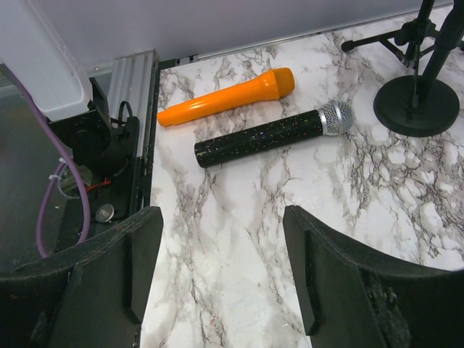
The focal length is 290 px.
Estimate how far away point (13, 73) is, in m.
0.298
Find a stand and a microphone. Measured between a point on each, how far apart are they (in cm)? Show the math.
Stand: pixel (416, 105), depth ≈ 39.9 cm
Microphone: pixel (332, 119), depth ≈ 39.0 cm
Difference in the image plane ≈ 12.6 cm
Depth difference = 39.9 − 39.0 = 0.9 cm
Distance = √(difference in the image plane² + depth difference²) = √(12.6² + 0.9²) = 12.6 cm
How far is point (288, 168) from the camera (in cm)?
41.2
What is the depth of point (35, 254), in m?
0.423
